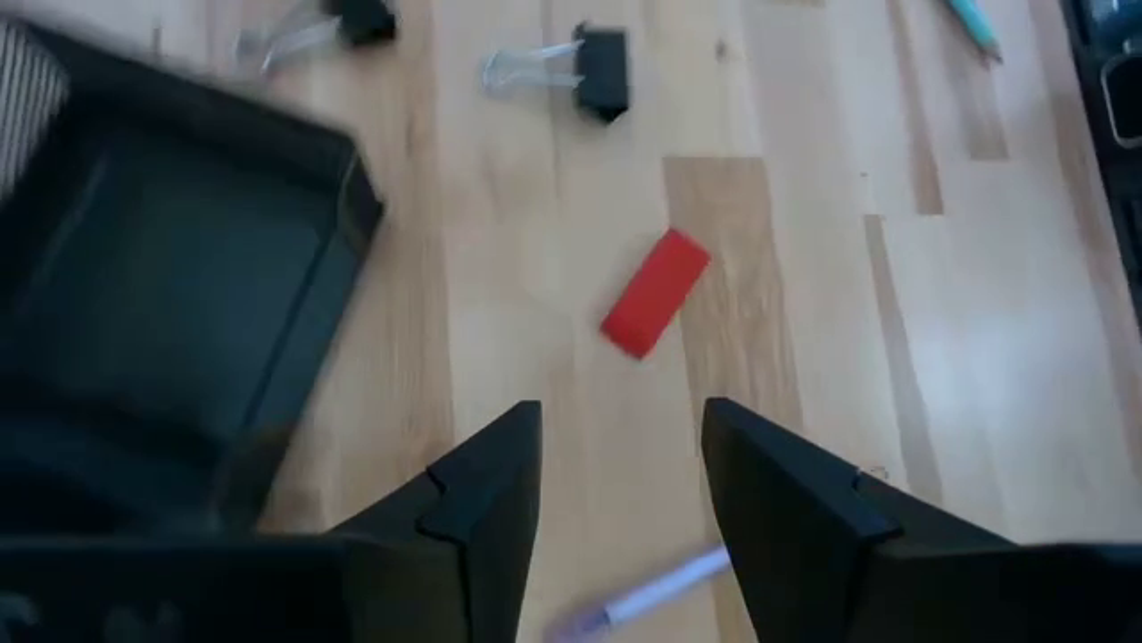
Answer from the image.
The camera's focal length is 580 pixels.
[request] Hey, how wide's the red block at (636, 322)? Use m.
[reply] ~0.020m
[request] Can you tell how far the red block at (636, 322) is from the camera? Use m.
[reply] ~0.212m
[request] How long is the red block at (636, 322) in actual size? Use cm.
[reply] ~5.1cm
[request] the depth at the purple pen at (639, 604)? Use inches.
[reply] ~7.7in
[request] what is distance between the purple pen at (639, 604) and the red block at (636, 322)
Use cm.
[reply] ~9.7cm
